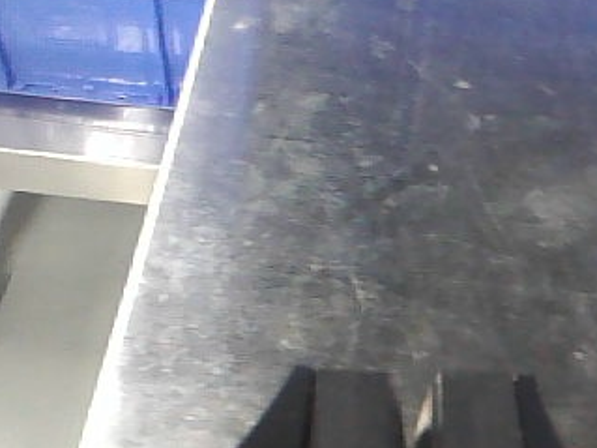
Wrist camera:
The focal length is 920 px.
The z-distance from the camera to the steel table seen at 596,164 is 30.4 centimeters.
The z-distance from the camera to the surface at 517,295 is 27.3 centimeters.
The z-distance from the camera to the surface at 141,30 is 79.0 centimeters.
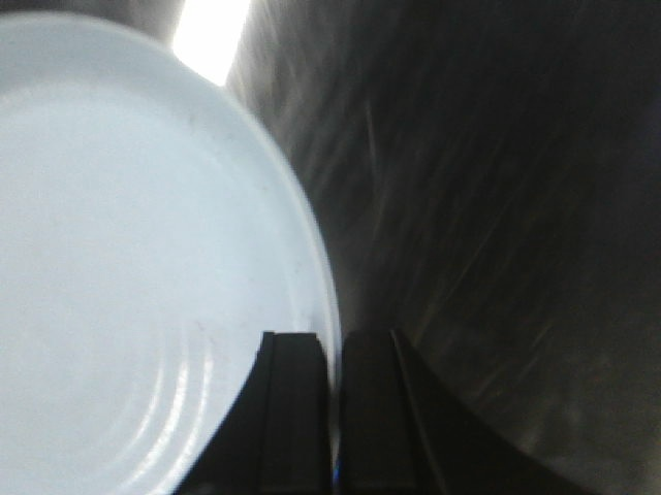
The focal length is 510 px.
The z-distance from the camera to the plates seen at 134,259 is 16.0 centimeters.
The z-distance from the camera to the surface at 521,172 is 16.6 centimeters.
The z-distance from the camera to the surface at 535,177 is 16.5 centimeters.
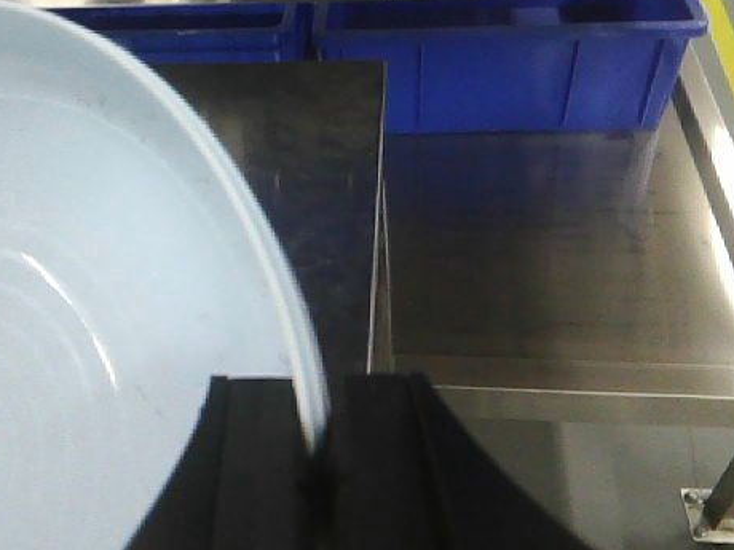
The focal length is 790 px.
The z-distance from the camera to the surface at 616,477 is 116.8 centimeters.
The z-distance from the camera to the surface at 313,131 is 47.7 centimeters.
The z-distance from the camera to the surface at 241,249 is 14.3 centimeters.
